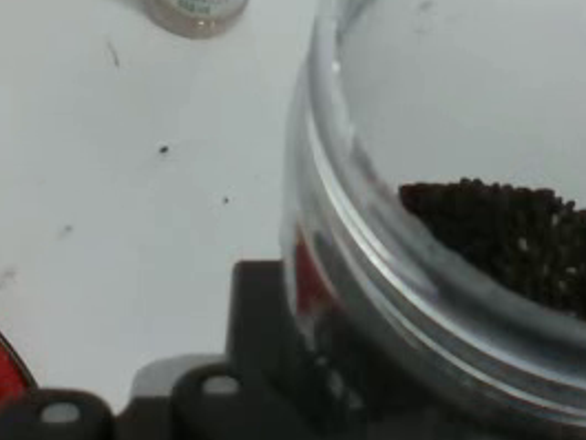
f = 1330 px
Along the viewing direction, how far away is pixel (x=131, y=124) (millimeters)? Format: JSON
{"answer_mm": 455}
Depth to pixel (x=135, y=277), please. Answer in millimeters. Format: JSON
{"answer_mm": 430}
Pixel (x=228, y=381) further away than pixel (x=118, y=29)? Format: JSON
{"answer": false}
How far away from the viewer does pixel (x=105, y=34) sit (millimeters)? Format: JSON
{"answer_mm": 468}
Please tell me the depth of pixel (x=82, y=279) as seen from the camera. Answer in millimeters. Format: JSON
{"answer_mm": 426}
how far away is pixel (x=7, y=430) from the camera in this shot
Answer in millimeters. Format: JSON
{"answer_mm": 137}
